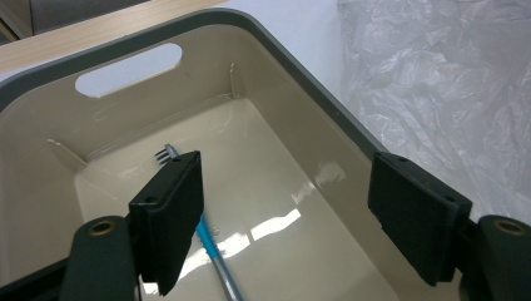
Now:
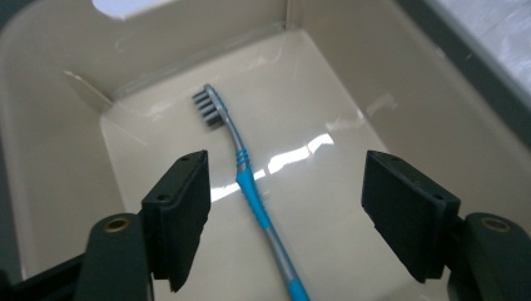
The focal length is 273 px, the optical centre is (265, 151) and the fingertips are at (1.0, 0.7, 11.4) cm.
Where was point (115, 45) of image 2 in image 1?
[93, 117]
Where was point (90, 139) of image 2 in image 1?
[65, 194]
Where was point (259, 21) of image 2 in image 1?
[211, 93]
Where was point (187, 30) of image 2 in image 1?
[151, 103]
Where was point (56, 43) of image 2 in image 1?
[43, 117]
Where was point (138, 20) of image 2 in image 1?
[112, 97]
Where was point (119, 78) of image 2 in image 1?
[94, 143]
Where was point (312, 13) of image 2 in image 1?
[251, 86]
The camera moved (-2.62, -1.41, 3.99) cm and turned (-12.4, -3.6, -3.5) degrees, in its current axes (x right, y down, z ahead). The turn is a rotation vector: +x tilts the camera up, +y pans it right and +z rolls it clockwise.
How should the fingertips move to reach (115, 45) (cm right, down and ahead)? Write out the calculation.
Match in image 1: (93, 117)
Lens distortion: small
With the camera's turn undone = (93, 117) rotated by (12.4, 3.6, 3.5) degrees = (112, 46)
Parallax in x = 112 - 115 = -3 px, too small to triangulate
Depth: about 17.5 cm
Right of the camera = (x - centre x) * depth / focal length = (115 - 265) * 17.5 / 273 = -9.6 cm
Down from the camera = (y - centre y) * depth / focal length = (45 - 151) * 17.5 / 273 = -6.8 cm
From the fingertips = (right, down, depth) - fingertips = (-9.6, -6.8, 17.5) - (1.0, 0.7, 11.4) = (-10.6, -7.5, 6.1) cm
Between the fingers? no
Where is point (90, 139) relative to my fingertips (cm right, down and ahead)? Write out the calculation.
Match in image 1: (65, 194)
Lens distortion: small
With the camera's turn undone = (65, 194) rotated by (12.4, 3.6, 3.5) degrees = (91, 123)
Parallax in y = 123 - 139 = -16 px
Pixels from centre = 123 - 151 = -28 px
Depth = (focal length * move down - pixels from centre * move ahead) / parallax = (273 * (-1.41) - (-28) * 3.99) / (-16) = (-384.93 - (-111.72)) / (-16) = -273.21 / (-16) = 17.1 cm
Right of the camera = (x - centre x) * depth / focal length = (90 - 265) * 17.1 / 273 = -11.0 cm
Down from the camera = (y - centre y) * depth / focal length = (139 - 151) * 17.1 / 273 = -0.8 cm
From the fingertips = (right, down, depth) - fingertips = (-11.0, -0.8, 17.1) - (1.0, 0.7, 11.4) = (-12.0, -1.5, 5.7) cm
Between the fingers? no
